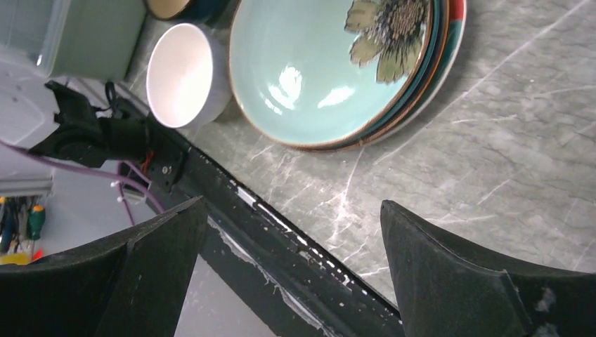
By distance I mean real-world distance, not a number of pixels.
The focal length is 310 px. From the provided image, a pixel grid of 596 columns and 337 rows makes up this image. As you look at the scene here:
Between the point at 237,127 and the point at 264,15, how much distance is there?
0.445 feet

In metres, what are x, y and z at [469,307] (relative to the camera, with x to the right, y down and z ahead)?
(0.037, 0.032, 0.068)

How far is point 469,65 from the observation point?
254 millimetres

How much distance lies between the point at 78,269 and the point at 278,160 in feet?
0.94

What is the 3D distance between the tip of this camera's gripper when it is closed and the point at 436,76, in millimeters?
170

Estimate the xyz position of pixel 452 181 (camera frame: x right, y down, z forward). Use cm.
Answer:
(12.8, 1.2, 25.9)

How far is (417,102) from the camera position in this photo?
0.24 metres

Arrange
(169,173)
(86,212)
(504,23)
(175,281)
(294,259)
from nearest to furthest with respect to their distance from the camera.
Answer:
1. (175,281)
2. (504,23)
3. (294,259)
4. (169,173)
5. (86,212)

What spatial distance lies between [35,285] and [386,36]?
26.0cm

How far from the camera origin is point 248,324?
0.37m

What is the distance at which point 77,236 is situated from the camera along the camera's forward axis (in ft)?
1.94

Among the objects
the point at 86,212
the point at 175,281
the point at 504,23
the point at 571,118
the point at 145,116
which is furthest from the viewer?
the point at 86,212

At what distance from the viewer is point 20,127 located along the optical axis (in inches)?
12.47

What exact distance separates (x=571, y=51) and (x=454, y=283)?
242mm

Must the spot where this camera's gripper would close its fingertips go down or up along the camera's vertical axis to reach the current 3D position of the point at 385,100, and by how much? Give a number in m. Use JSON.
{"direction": "up", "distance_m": 0.072}

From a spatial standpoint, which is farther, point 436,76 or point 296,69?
point 296,69

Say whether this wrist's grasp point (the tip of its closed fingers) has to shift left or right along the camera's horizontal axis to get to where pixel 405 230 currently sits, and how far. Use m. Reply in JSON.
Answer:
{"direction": "right", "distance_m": 0.043}

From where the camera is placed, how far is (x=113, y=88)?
487 millimetres

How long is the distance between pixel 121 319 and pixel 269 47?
28.5 cm

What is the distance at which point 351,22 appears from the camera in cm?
27.1

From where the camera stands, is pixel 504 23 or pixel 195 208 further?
pixel 504 23

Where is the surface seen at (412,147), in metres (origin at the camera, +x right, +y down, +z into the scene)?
(0.099, -0.018, 0.276)

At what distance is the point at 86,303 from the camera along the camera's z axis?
0.226 ft

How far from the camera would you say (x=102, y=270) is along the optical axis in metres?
0.07

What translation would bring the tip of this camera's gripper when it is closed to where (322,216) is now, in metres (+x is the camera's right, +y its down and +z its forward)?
(0.026, 0.034, 0.174)

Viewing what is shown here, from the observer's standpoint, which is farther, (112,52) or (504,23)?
(112,52)

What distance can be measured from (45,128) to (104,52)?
0.18 metres
